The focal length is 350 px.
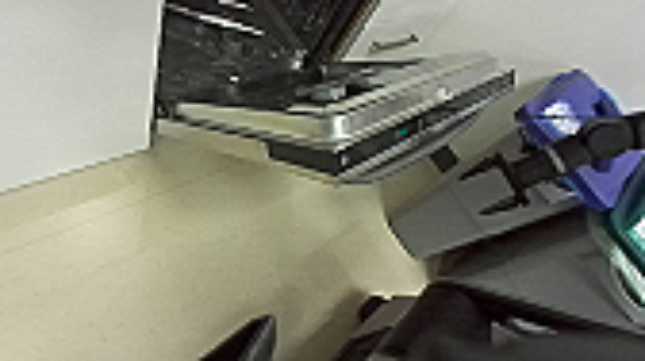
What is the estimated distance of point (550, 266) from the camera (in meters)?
0.933

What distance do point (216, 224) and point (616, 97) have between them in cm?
134.0

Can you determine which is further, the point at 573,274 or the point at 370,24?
the point at 370,24

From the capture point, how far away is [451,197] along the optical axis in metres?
1.126

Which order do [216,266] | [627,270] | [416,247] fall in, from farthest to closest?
[416,247] → [216,266] → [627,270]

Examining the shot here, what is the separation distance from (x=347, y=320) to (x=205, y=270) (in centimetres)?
46.9

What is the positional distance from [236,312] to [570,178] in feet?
3.018

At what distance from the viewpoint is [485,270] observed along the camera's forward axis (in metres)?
1.113

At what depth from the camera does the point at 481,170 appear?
0.770 m

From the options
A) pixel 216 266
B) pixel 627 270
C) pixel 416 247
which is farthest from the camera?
pixel 416 247

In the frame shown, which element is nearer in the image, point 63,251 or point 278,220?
point 63,251

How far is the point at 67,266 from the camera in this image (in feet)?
2.802

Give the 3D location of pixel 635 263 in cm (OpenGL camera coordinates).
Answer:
(70.5, -18.6, -78.3)

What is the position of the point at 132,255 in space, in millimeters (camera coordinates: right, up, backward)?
(-505, -199, -925)

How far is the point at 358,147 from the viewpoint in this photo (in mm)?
513

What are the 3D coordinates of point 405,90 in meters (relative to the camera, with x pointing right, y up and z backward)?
(0.141, 0.155, -0.596)

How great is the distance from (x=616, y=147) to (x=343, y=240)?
32.38 inches

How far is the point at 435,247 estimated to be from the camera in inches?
49.55

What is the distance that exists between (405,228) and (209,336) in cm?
76.4

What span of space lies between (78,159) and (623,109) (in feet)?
5.296

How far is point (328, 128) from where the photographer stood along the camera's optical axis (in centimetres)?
48.7

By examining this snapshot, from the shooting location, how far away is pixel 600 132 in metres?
0.604

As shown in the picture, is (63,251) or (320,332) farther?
(320,332)
